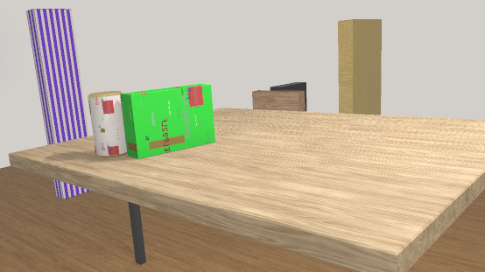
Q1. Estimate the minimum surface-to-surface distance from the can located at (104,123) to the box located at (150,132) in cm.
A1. 0.7 cm.

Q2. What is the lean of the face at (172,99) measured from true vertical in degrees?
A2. 0 degrees.

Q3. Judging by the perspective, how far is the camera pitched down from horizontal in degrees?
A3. 11 degrees.

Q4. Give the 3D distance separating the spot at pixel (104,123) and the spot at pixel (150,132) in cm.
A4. 8.8 cm.

